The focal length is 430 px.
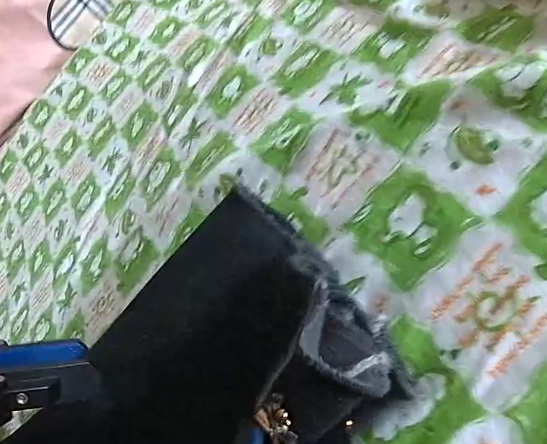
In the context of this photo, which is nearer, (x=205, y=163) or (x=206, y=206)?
(x=206, y=206)

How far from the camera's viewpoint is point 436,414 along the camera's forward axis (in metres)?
0.114

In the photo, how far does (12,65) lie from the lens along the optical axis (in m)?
0.463

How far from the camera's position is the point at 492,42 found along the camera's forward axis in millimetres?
177

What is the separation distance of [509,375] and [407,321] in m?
0.039

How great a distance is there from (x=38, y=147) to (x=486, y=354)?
0.500 metres

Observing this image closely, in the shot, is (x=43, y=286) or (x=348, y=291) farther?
(x=43, y=286)

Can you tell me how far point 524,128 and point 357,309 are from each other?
0.094 m

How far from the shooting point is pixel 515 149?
0.140m

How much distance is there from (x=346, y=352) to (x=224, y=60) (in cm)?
26.2

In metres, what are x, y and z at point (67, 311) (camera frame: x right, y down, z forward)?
(-0.160, 0.062, 0.301)

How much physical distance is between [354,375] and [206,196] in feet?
0.483

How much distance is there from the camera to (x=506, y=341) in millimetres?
112

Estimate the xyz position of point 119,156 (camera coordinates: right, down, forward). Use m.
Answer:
(-0.135, -0.063, 0.365)

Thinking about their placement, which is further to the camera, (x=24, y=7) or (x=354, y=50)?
(x=24, y=7)

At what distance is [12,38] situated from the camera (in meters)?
0.446

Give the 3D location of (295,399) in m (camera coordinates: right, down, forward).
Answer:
(0.006, 0.050, 0.114)

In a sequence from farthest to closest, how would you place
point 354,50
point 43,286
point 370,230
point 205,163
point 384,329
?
point 43,286 → point 205,163 → point 354,50 → point 370,230 → point 384,329

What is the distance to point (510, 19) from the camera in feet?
0.586

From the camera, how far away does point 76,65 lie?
0.468 m

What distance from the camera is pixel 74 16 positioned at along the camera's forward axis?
0.472 metres

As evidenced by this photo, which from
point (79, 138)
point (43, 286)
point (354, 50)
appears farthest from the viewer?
point (79, 138)

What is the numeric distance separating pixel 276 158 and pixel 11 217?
37.6 cm
